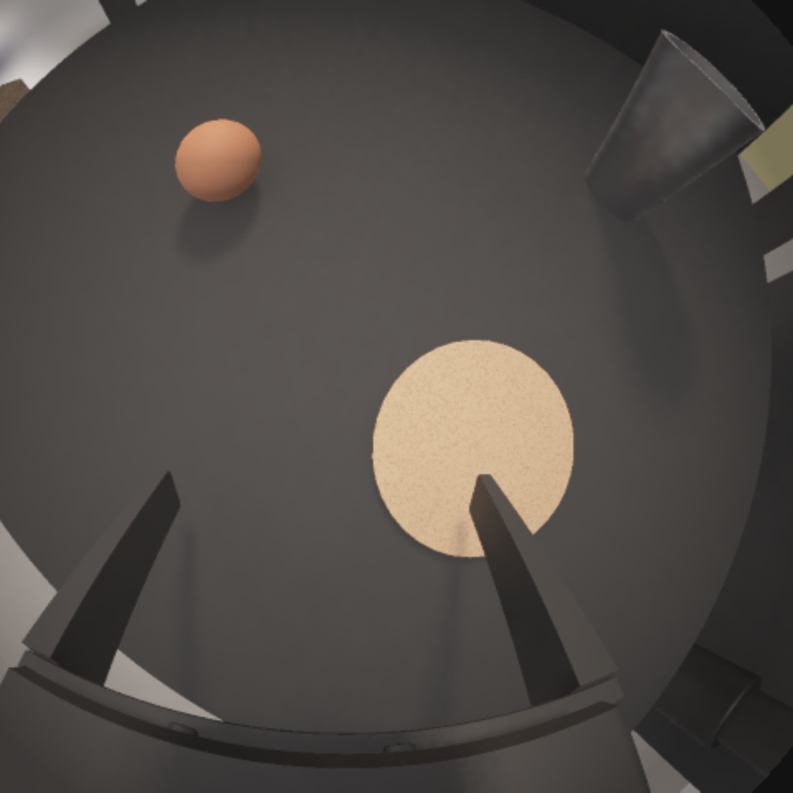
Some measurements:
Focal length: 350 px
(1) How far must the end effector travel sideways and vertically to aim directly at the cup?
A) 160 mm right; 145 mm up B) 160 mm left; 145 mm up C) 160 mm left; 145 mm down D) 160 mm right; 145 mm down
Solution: A
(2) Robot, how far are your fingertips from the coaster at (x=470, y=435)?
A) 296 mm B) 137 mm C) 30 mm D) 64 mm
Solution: D
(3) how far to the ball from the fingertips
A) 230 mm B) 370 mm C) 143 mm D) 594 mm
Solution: C
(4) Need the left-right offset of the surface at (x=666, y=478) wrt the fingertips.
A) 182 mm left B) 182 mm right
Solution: B
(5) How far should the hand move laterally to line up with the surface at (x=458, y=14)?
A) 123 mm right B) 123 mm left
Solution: A
